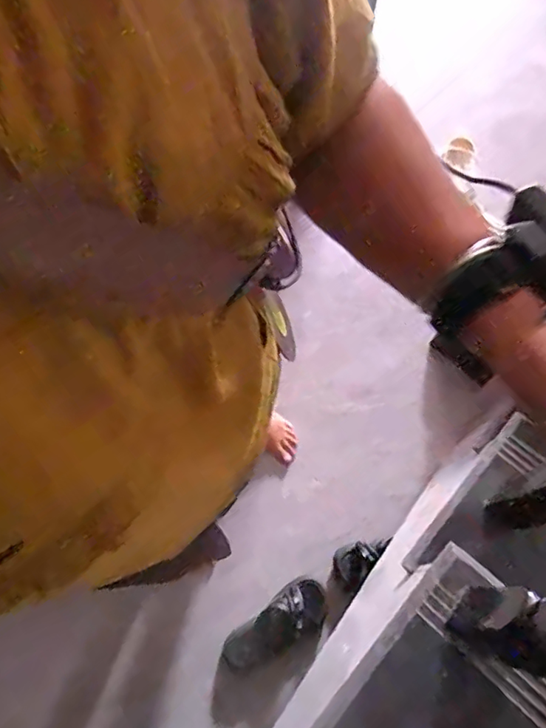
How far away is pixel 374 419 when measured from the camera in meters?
1.15

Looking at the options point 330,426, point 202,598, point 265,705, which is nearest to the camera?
point 265,705

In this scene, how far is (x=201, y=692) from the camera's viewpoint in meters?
0.96

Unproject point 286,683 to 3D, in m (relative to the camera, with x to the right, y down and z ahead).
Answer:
(0.024, 0.580, 0.965)

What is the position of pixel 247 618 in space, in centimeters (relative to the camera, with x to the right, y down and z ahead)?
(-5.0, 50.2, 104.7)

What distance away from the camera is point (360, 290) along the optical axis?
119.0 centimetres

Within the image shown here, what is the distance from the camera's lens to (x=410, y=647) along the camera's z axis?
1.712 ft

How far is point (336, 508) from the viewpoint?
44.33 inches

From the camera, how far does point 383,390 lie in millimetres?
1159

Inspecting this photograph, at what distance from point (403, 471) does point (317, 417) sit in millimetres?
229

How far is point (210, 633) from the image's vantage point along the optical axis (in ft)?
3.37

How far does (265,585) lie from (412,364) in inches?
21.81

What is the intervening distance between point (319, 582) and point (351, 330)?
1.769 ft

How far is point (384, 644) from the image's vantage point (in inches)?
20.89

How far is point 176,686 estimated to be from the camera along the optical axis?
947 millimetres

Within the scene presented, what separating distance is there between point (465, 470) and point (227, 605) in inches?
21.29

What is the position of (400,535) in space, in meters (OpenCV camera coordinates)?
(0.254, 0.341, 1.050)

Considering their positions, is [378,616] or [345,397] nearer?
[378,616]

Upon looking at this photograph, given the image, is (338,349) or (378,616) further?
(338,349)

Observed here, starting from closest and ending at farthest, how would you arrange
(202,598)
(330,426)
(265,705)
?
(265,705), (202,598), (330,426)

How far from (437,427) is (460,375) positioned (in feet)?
0.38

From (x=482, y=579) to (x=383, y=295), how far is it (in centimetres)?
72.6
